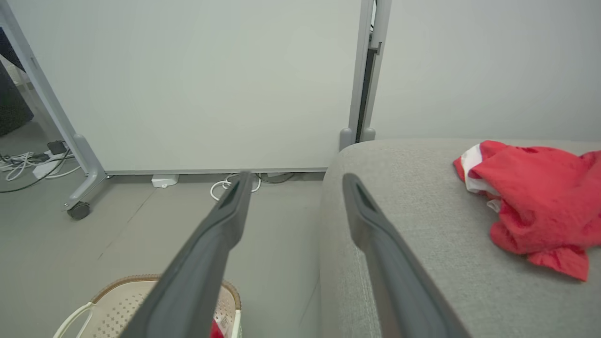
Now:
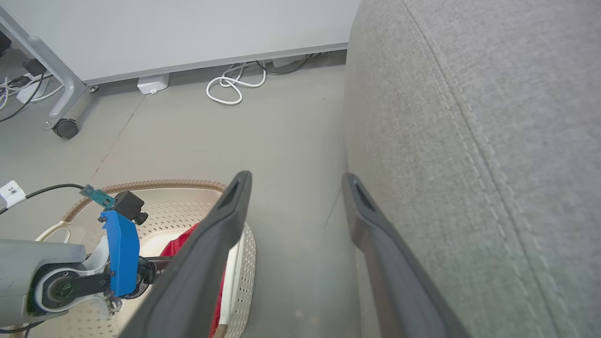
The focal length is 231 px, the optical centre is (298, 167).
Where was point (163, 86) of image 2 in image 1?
[173, 182]
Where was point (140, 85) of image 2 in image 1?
[153, 180]
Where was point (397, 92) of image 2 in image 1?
[341, 241]
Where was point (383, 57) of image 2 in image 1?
[336, 215]
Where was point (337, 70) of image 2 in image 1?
[317, 184]
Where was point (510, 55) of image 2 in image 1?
hidden
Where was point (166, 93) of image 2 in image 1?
[175, 189]
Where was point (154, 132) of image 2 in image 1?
[160, 223]
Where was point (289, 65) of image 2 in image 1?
[279, 176]
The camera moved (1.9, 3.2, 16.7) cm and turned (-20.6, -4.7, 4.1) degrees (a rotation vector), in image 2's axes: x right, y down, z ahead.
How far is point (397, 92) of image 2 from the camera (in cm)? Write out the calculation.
Same point in image 1: (341, 241)
Lens distortion: small
Without the rotation = (341, 241) rotated by (20.6, 4.7, -4.1) degrees = (361, 152)
Disparity in y = 152 - 92 = 60 px
Pixels from centre = 152 - 167 = -15 px
Depth = (focal length * move down - pixels from centre * move ahead) / disparity = (231 * 3.2 - (-15) * 16.7) / 60 = (739.2 - (-250.5)) / 60 = 989.7 / 60 = 16.5 cm
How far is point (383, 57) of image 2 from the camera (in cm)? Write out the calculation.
Same point in image 1: (336, 215)
Lens distortion: small
Without the rotation = (336, 215) rotated by (20.6, 4.7, -4.1) degrees = (356, 128)
Disparity in y = 128 - 57 = 71 px
Pixels from centre = 128 - 167 = -39 px
Depth = (focal length * move down - pixels from centre * move ahead) / disparity = (231 * 3.2 - (-39) * 16.7) / 71 = (739.2 - (-651.3)) / 71 = 1390.5 / 71 = 19.6 cm
